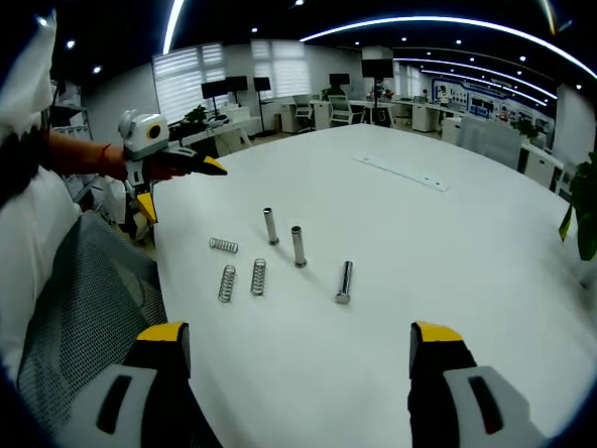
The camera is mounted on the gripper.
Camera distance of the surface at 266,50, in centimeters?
379.3 cm.
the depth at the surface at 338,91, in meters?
3.646 m.
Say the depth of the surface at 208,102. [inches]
147.3 in.
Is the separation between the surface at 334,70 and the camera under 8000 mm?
Yes.
